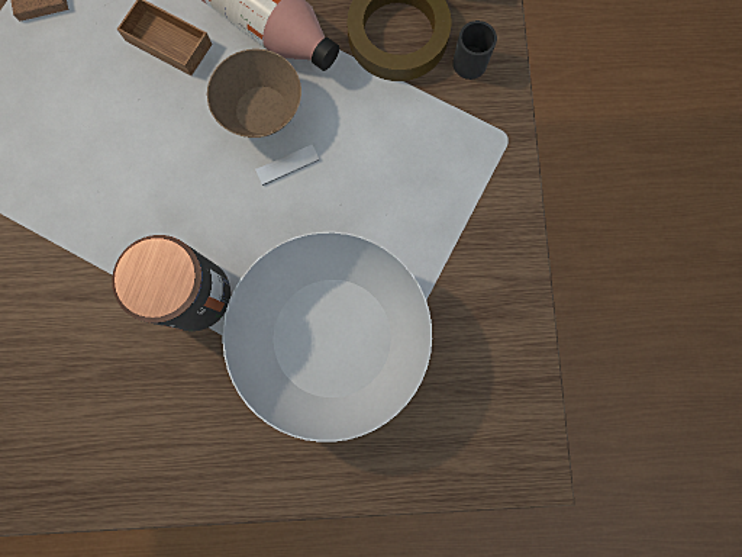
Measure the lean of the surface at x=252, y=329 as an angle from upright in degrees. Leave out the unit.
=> 38
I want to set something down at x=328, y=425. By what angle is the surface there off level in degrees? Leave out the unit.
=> 61
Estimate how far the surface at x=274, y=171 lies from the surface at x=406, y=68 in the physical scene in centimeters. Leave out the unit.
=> 17
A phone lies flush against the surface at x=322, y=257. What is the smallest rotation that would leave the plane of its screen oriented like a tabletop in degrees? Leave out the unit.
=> 54
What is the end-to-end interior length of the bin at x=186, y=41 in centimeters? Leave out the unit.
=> 8
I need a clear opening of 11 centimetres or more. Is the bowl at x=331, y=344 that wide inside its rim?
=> yes
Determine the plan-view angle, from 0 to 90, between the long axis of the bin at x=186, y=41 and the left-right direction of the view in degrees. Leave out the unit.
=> 29
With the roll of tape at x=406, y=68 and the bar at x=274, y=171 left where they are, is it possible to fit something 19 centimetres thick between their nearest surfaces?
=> no
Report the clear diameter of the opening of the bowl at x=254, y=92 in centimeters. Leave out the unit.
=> 9
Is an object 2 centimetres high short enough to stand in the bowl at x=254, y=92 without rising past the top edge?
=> yes
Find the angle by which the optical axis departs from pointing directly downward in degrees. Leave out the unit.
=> 9
